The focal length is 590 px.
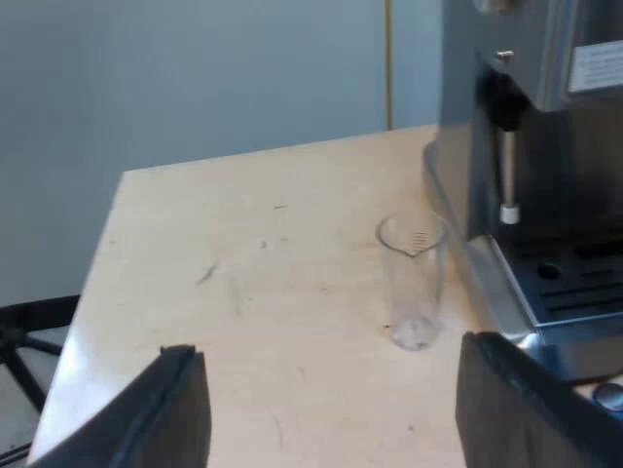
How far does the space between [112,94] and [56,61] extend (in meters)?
0.124

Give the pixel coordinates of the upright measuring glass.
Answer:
(416, 283)

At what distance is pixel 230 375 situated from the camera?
503 mm

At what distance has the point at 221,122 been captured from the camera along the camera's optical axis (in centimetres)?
137.5

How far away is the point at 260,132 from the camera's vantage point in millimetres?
1398

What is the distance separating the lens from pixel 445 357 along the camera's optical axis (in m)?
0.490

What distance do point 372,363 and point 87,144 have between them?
111.6 centimetres

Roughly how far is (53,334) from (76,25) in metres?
0.973

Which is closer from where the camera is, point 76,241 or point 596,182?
point 596,182

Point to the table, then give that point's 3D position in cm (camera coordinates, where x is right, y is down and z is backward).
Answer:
[242, 194], at (-9.4, -6.7, -72.2)

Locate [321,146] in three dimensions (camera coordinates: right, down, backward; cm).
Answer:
(0.3, -13.6, -78.7)

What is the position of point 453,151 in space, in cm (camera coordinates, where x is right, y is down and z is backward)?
(12.0, -8.7, -53.2)

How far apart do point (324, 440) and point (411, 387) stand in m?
0.081

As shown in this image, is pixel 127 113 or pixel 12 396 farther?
pixel 12 396

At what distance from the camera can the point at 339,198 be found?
0.688 m

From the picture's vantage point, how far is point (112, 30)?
4.023ft

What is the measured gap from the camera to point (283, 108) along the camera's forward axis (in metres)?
1.367

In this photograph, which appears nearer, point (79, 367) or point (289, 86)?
point (79, 367)

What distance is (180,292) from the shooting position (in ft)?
1.951
